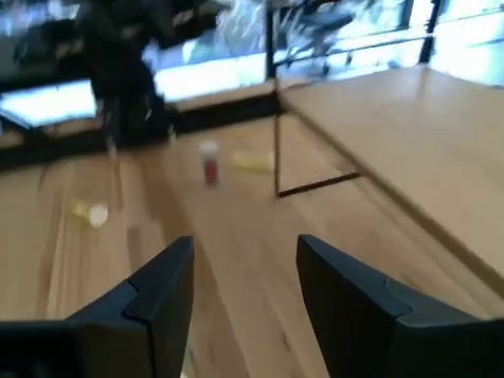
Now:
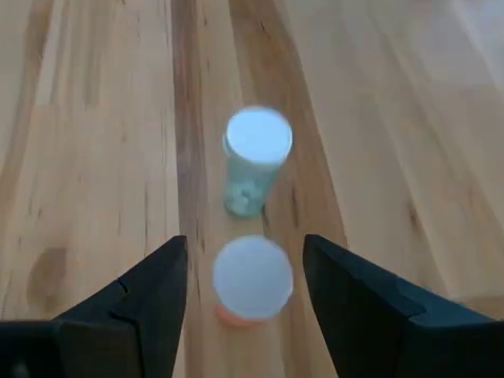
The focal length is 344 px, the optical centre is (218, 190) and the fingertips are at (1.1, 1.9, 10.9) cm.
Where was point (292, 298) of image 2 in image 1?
out of view
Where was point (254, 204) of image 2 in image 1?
[190, 354]
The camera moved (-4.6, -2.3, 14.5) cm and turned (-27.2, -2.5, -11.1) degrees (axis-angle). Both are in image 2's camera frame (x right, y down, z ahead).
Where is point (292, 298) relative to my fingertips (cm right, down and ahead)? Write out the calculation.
Same point in image 1: out of view, so can't triangulate
Depth ≈ 16.7 cm
Right of the camera = (x - centre x) × depth / focal length = (292 - 218) × 16.7 / 344 = 3.6 cm
Down from the camera = (y - centre y) × depth / focal length = (298 - 190) × 16.7 / 344 = 5.2 cm
Offset = (right, down, depth) - fingertips = (3.6, 5.2, 16.7) - (1.1, 1.9, 10.9) = (2.5, 3.3, 5.8) cm
Is that point where the fingertips would close? no
